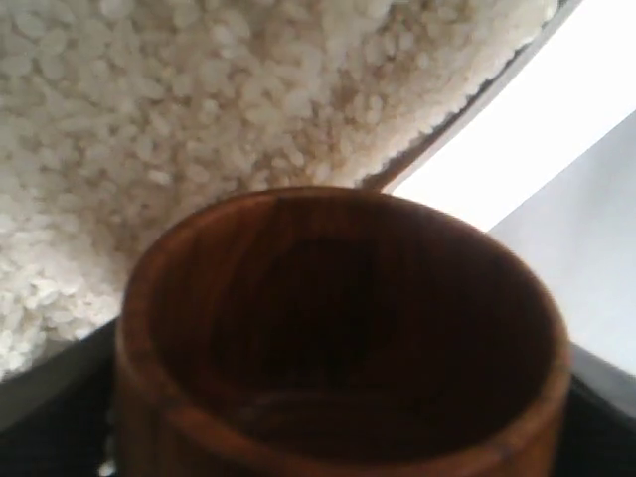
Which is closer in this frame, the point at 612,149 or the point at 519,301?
the point at 519,301

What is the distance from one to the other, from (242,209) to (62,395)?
0.048m

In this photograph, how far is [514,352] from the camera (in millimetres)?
96

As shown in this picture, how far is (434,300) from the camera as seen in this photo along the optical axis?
0.114 meters

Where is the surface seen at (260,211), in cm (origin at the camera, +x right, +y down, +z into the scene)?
(-1.3, -0.2, 10.8)

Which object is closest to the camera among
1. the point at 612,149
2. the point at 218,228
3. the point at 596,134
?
the point at 218,228

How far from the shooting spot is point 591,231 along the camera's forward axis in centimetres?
53.3

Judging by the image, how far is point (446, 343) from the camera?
0.113 metres

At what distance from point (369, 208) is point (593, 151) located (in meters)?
0.519

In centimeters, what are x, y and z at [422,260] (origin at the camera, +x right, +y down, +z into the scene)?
(2.5, 1.0, 11.4)

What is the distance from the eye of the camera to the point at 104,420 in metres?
0.085

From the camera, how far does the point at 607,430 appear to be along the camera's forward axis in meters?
0.073

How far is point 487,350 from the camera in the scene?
0.340 feet

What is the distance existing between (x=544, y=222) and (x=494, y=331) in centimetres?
51.5

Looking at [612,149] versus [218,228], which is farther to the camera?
[612,149]

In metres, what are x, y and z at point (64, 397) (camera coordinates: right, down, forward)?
(-0.038, 0.026, 0.073)

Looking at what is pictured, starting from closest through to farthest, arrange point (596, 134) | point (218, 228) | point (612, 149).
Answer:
1. point (218, 228)
2. point (596, 134)
3. point (612, 149)

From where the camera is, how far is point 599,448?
0.075 m

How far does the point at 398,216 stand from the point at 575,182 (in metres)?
0.512

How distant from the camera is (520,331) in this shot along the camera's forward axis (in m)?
0.095

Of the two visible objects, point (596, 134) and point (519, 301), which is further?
point (596, 134)
